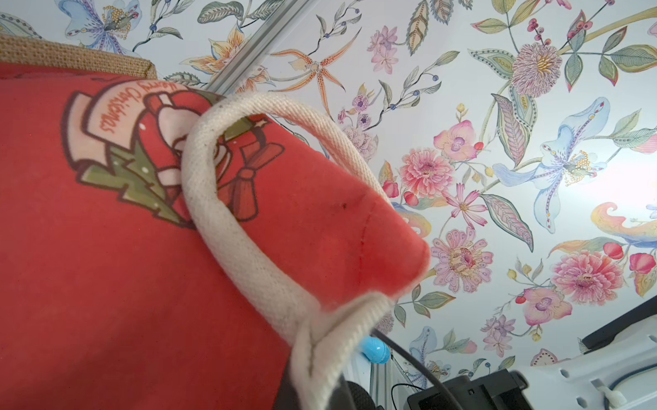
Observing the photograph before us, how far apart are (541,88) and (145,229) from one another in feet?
2.516

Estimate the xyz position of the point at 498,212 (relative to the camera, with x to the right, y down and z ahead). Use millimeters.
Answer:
(393, 17, 668)

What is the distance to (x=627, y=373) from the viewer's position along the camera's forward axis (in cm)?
21.8

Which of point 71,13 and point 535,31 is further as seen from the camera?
point 535,31

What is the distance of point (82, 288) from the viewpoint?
79 mm

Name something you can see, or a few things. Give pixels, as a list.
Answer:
- white rope handle (230, 228)

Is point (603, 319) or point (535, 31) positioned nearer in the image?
point (535, 31)

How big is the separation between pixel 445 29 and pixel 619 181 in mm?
472

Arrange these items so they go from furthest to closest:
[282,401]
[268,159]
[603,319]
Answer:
[603,319], [268,159], [282,401]

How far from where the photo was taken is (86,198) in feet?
0.285

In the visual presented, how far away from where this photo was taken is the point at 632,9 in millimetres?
563

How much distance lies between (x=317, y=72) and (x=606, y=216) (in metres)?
0.707

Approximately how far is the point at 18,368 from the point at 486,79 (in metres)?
0.763

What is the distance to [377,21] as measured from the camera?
0.645m

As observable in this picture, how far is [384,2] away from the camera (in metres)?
0.636

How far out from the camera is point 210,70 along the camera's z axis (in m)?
0.664

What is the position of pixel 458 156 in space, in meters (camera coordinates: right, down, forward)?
(0.300, -0.106, 0.663)

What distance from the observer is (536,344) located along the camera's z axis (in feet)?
2.316
